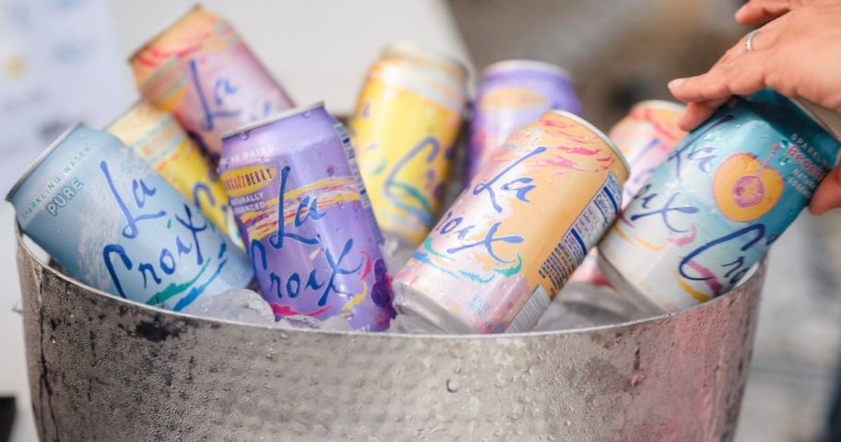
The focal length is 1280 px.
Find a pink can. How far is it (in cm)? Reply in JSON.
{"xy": [640, 155], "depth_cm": 73.8}
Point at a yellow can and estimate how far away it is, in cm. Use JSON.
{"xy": [515, 231], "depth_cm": 59.9}
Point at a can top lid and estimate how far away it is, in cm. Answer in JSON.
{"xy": [273, 119], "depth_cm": 61.2}
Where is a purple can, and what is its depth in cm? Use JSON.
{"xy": [307, 219], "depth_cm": 61.0}
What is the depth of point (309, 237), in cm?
61.2
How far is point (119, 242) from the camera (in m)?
0.609
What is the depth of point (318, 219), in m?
0.612
